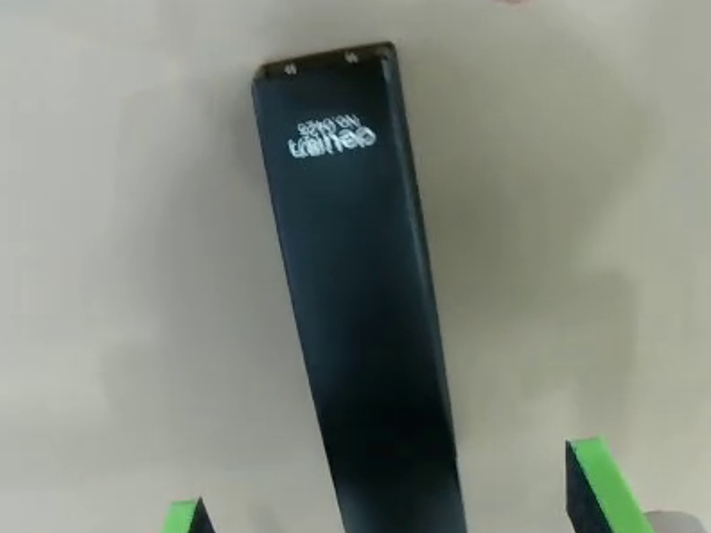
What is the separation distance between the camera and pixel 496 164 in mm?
162

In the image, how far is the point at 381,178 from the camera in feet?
0.403

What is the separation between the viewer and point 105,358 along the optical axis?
0.181 meters

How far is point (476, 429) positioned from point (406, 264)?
8.6cm

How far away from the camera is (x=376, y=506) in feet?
0.443

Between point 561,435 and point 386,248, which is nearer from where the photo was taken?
point 386,248

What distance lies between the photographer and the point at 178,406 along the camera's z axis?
0.613 ft

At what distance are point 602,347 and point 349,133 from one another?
0.347 feet

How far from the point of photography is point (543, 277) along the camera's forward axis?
0.567 feet

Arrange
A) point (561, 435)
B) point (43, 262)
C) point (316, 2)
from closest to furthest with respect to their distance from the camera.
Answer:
point (316, 2) → point (43, 262) → point (561, 435)

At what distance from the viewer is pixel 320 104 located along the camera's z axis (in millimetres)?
121

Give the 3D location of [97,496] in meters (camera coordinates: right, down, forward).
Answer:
(-0.088, 0.077, 0.201)

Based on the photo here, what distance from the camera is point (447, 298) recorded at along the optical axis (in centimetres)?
17.5

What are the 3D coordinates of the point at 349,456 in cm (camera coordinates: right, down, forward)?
(-0.1, 4.0, 13.3)

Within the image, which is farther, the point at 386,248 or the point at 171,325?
the point at 171,325

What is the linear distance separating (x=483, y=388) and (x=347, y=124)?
0.097 meters

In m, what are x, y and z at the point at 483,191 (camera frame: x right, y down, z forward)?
(0.033, -0.019, 0.164)

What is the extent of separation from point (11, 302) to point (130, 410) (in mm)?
49

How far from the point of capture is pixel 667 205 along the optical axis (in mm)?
165

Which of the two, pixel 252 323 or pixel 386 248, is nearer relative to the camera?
pixel 386 248

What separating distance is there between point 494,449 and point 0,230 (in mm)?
161

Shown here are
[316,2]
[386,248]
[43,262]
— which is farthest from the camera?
[43,262]

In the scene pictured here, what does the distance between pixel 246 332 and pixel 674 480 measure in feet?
0.502
